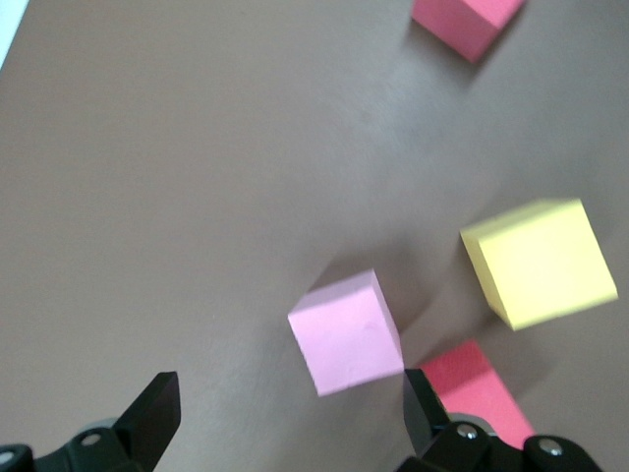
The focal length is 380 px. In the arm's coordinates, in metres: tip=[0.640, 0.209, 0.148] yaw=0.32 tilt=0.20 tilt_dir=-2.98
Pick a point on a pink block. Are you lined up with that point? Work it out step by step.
Pink block: pixel (341, 324)
Where the gripper would land: (327, 313)
Gap right in the picture ≈ 0.009 m
Gap up in the picture ≈ -0.006 m
Picture right, in the arm's axes = (cos(yaw), sin(yaw)) = (cos(0.32), sin(0.32)) = (0.949, 0.315)
Picture up, in the arm's axes = (-sin(yaw), cos(yaw)) = (-0.315, 0.949)
Move = gap right × picture right + gap up × picture up = 0.009 × (0.949, 0.315) + (-0.006) × (-0.315, 0.949) = (0.010, -0.003) m
Target = tip + move = (0.640, 0.209) + (0.010, -0.003) = (0.650, 0.206) m
Distance to move = √(0.010² + (-0.003)²) = 0.010 m
Lined up (within 0.02 m)? 0.010 < 0.02, so yes
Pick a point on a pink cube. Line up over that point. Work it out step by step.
Pink cube: pixel (466, 25)
Where the gripper would land: (327, 313)
Gap right in the picture ≈ 0.089 m
Gap up in the picture ≈ 0.186 m
Picture right, in the arm's axes = (cos(yaw), sin(yaw)) = (cos(0.32), sin(0.32)) = (0.949, 0.315)
Picture up, in the arm's axes = (-sin(yaw), cos(yaw)) = (-0.315, 0.949)
Move = gap right × picture right + gap up × picture up = 0.089 × (0.949, 0.315) + 0.186 × (-0.315, 0.949) = (0.026, 0.205) m
Target = tip + move = (0.640, 0.209) + (0.026, 0.205) = (0.666, 0.414) m
Distance to move = √(0.026² + 0.205²) = 0.207 m
Lined up before moving (within 0.02 m)? 0.207 ≥ 0.02, so no
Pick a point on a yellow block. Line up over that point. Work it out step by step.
Yellow block: pixel (541, 267)
Where the gripper would land: (327, 313)
Gap right in the picture ≈ 0.133 m
Gap up in the picture ≈ 0.034 m
Picture right, in the arm's axes = (cos(yaw), sin(yaw)) = (cos(0.32), sin(0.32)) = (0.949, 0.315)
Picture up, in the arm's axes = (-sin(yaw), cos(yaw)) = (-0.315, 0.949)
Move = gap right × picture right + gap up × picture up = 0.133 × (0.949, 0.315) + 0.034 × (-0.315, 0.949) = (0.116, 0.074) m
Target = tip + move = (0.640, 0.209) + (0.116, 0.074) = (0.756, 0.283) m
Distance to move = √(0.116² + 0.074²) = 0.138 m
Lined up before moving (within 0.02 m)? 0.138 ≥ 0.02, so no
